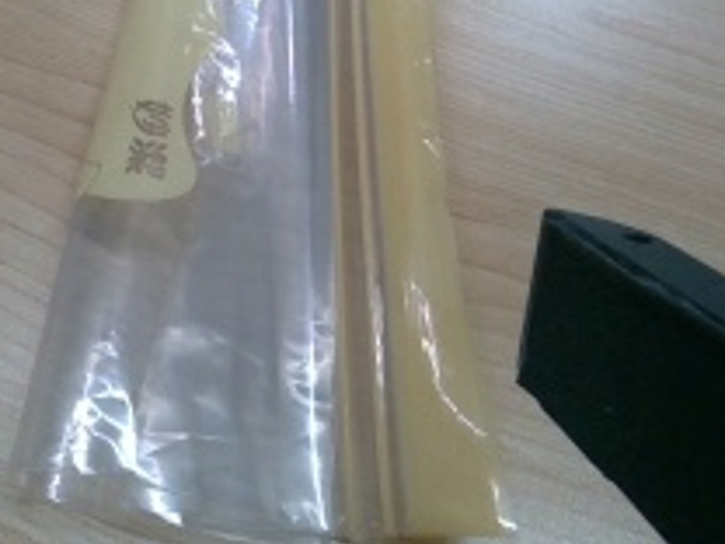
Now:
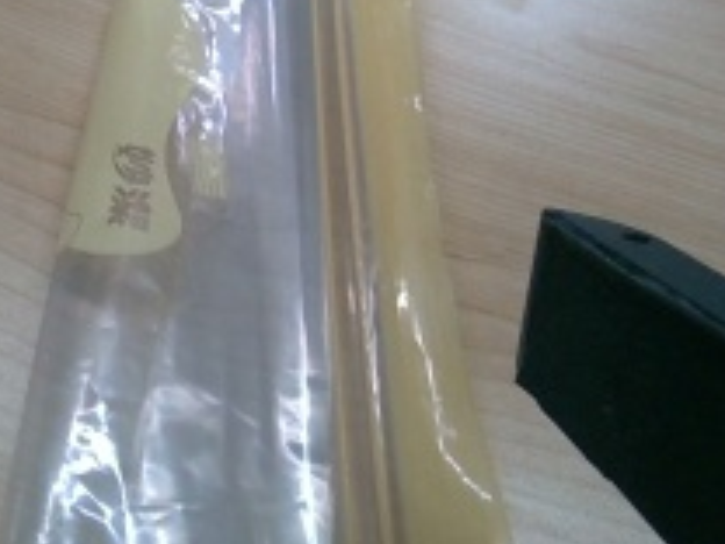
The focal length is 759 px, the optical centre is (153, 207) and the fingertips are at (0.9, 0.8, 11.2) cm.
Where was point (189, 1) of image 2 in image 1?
out of view
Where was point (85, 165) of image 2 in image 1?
[105, 119]
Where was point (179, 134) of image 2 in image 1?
[196, 92]
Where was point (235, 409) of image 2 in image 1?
[243, 350]
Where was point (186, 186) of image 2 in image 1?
[201, 140]
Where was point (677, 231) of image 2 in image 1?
[683, 200]
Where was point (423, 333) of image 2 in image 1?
[426, 285]
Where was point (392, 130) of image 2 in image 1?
[403, 97]
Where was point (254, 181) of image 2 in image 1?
[267, 140]
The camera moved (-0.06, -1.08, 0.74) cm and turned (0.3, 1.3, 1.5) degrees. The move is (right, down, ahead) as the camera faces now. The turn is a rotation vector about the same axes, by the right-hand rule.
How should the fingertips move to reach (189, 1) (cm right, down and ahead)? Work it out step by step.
Same point in image 1: out of view, so can't triangulate
Estimated depth ≈ 22.6 cm
Right of the camera = (x − centre x) × depth / focal length = (189 − 153) × 22.6 / 759 = 1.1 cm
Down from the camera = (y − centre y) × depth / focal length = (1 − 207) × 22.6 / 759 = -6.1 cm
From the fingertips = (right, down, depth) − fingertips = (1.1, -6.1, 22.6) − (0.9, 0.8, 11.2) = (0.2, -6.9, 11.4) cm
If I closed now, would that point be between the fingertips? no
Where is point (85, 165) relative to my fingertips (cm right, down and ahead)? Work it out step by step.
Same point in image 1: (105, 119)
Lens distortion: small
Corrected for the turn = (105, 119) rotated by (-0.3, -1.3, -1.5) degrees = (85, 124)
Parallax in y = 124 − 165 = -41 px
Pixels from centre = 124 − 207 = -83 px
Depth = (focal length × move down − pixels from centre × move ahead) / parallax = (759 × (-1.08) − (-83) × 0.74) / (-41) = (-819.72 − (-61.42)) / (-41) = -758.3 / (-41) = 18.5 cm
Right of the camera = (x − centre x) × depth / focal length = (85 − 153) × 18.5 / 759 = -1.7 cm
Down from the camera = (y − centre y) × depth / focal length = (165 − 207) × 18.5 / 759 = -1.0 cm
From the fingertips = (right, down, depth) − fingertips = (-1.7, -1.0, 18.5) − (0.9, 0.8, 11.2) = (-2.6, -1.8, 7.3) cm
If I closed now, would that point be between the fingertips? no
